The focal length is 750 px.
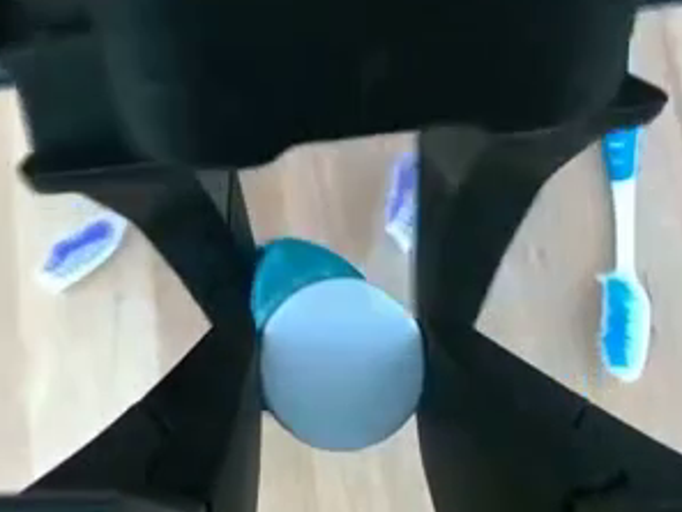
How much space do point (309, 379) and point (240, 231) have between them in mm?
47

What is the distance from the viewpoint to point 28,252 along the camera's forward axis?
0.253 m

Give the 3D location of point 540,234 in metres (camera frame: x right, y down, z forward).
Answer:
(0.066, -0.008, 0.257)

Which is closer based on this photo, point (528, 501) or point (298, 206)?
point (528, 501)

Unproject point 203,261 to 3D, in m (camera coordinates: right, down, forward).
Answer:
(-0.025, 0.001, 0.132)

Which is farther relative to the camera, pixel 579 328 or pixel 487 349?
pixel 579 328

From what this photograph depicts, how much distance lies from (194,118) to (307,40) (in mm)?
13

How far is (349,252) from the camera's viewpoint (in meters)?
0.255

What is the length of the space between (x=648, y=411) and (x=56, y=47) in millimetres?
217

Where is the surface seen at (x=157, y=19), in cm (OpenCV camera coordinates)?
(-1.5, -1.9, 5.9)

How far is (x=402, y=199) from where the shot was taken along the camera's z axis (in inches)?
10.18

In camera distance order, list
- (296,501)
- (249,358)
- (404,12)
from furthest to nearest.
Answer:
1. (296,501)
2. (249,358)
3. (404,12)

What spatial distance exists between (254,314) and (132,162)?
1.33 inches

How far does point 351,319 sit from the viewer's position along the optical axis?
0.094 meters

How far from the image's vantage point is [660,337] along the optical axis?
0.836ft

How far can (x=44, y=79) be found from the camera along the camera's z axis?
108 mm

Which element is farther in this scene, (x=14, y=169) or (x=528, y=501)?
(x=14, y=169)

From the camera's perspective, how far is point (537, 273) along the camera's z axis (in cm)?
25.5

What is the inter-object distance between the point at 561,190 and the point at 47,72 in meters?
0.192

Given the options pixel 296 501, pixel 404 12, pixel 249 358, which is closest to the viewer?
pixel 404 12

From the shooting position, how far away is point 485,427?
0.260 ft

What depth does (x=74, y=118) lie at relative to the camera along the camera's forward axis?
0.368 ft
